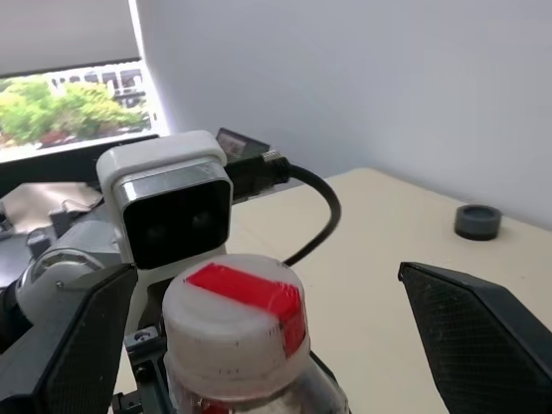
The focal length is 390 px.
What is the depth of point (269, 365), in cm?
8.4
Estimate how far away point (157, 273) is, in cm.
16.1
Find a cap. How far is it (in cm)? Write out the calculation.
Position in the image: (235, 315)
Edge pixels: (166, 330), (305, 324)
Size in the image = sqrt((305 - 166)^2 + (330 - 324)^2) = 139 px
Actual size: about 3.2 cm
Distance = focal length * actual size / size in the image = 390 * 3.2 / 139 = 9.0 cm
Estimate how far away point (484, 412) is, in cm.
7.1
